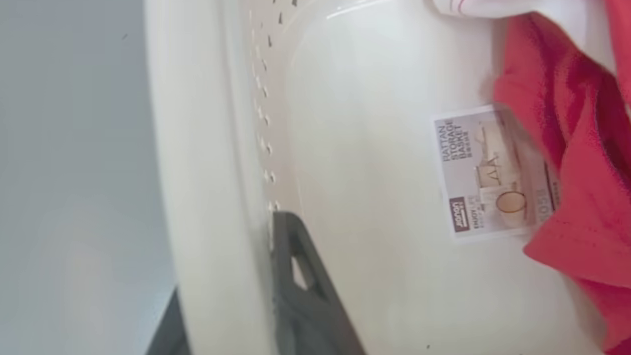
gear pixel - Not found
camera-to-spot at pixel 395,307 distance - 22.5 cm
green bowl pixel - No green bowl in view
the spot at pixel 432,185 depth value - 23.0 cm
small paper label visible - Yes
